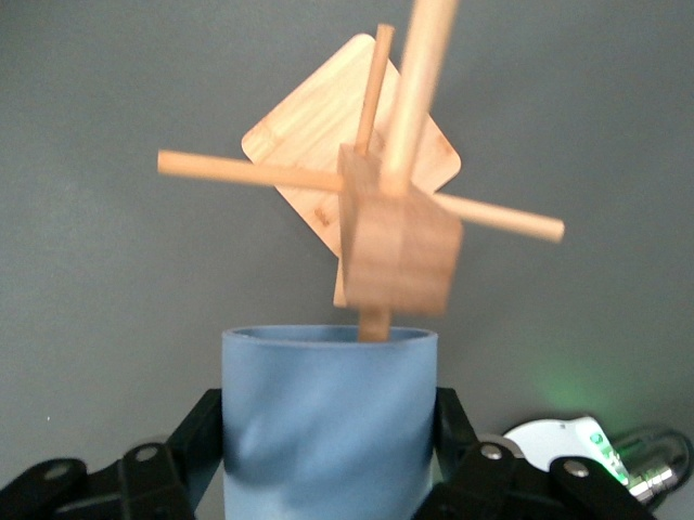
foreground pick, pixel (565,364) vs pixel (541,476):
pixel (541,476)
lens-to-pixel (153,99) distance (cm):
39.3
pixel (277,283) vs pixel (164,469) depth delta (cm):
35.4
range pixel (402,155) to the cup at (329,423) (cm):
8.0
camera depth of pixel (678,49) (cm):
40.1
